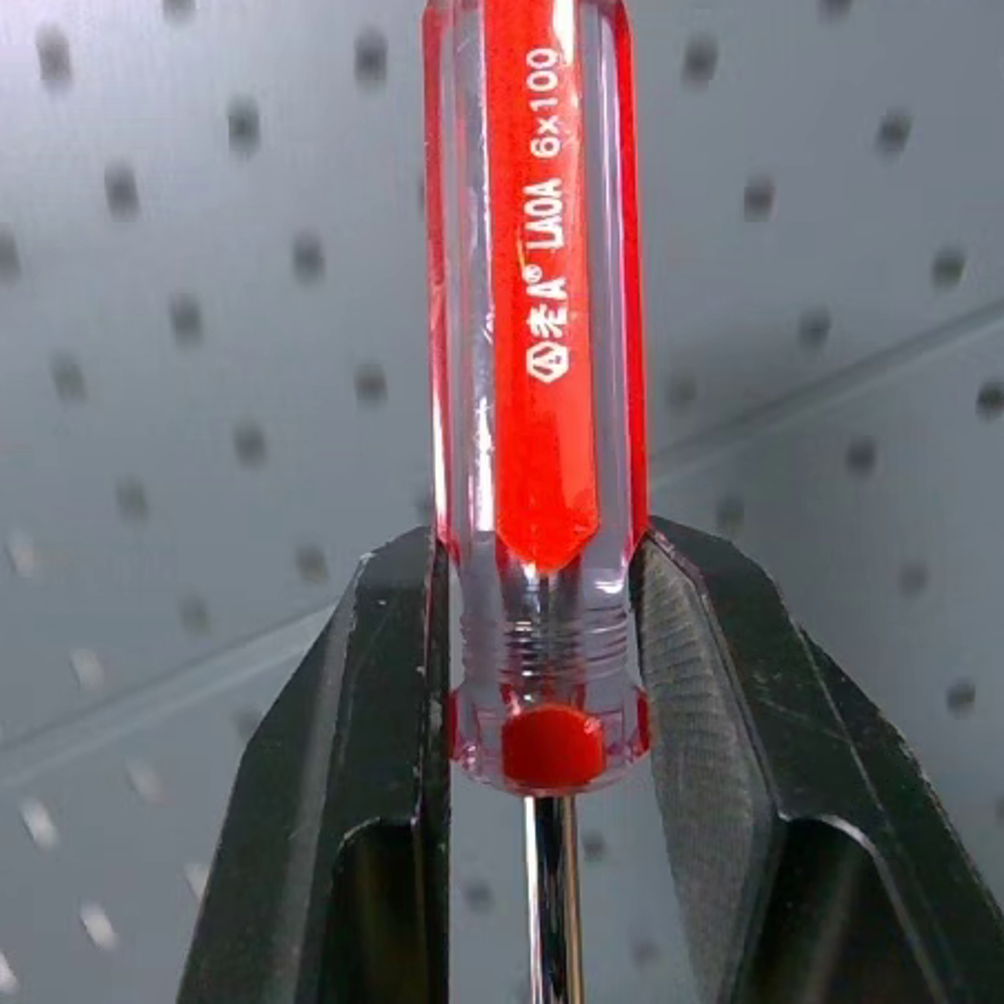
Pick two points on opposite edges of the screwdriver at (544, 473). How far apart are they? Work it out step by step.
True size ≈ 2.3 cm
Edges: (436, 477), (645, 470)
Size in pixels = √((645 - 436)² + (477 - 470)²) = 209 px
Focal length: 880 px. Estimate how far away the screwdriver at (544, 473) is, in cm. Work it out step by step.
Depth = focal length · true size / size in pixels = 880 · 2.3 / 209 = 9.7 cm
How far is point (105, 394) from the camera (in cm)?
17.7
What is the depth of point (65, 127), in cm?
16.9
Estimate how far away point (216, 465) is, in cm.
17.8
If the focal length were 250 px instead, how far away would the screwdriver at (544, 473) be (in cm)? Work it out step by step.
Depth = focal length · true size / size in pixels = 250 · 2.3 / 209 = 2.8 cm
